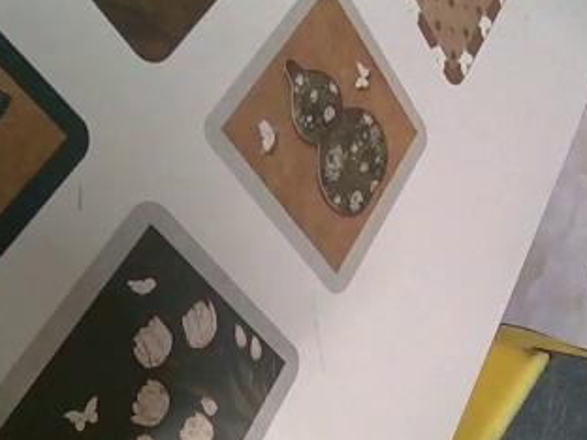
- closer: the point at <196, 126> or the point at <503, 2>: The point at <196, 126>
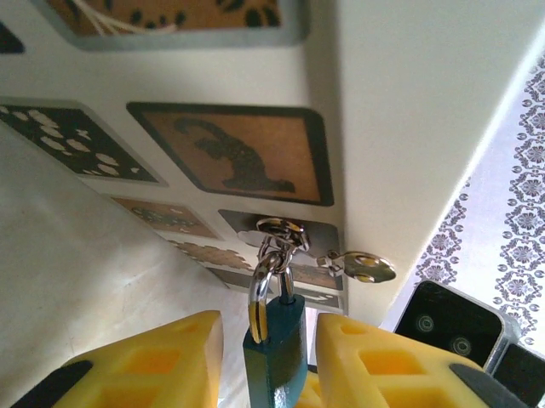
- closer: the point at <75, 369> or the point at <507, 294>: The point at <75, 369>
